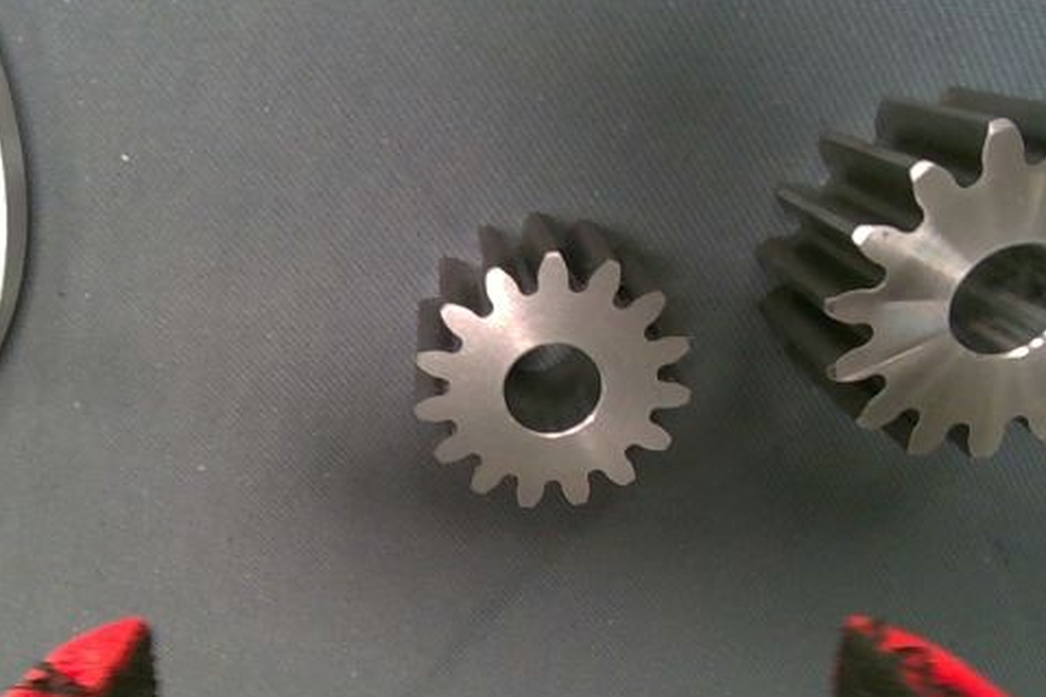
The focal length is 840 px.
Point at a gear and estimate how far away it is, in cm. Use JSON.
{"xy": [507, 324], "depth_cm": 12.4}
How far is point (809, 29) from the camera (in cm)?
12.7
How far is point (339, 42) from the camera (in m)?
0.129
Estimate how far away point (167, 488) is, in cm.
16.4
